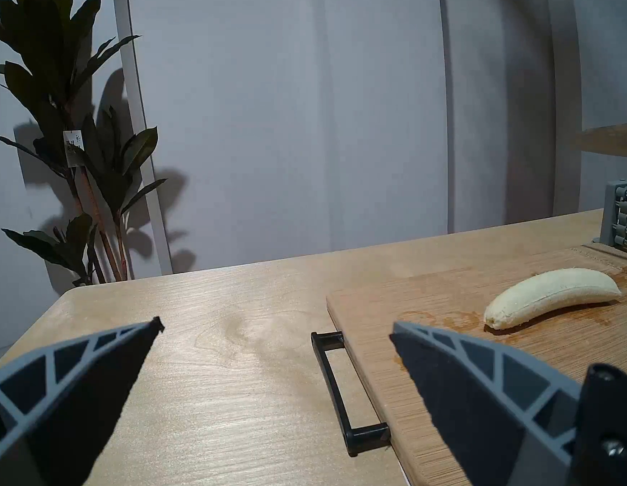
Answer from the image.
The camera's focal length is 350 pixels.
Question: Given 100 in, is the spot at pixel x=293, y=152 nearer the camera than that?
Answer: yes

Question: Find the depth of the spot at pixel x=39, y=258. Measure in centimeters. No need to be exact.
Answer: It's 146 cm away.

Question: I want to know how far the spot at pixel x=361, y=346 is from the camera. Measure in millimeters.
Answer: About 284 mm.

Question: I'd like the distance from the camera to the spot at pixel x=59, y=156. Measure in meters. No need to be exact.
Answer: The depth is 1.05 m.

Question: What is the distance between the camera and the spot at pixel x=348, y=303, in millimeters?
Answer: Approximately 352 mm.

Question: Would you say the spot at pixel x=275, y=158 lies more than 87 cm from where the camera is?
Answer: yes

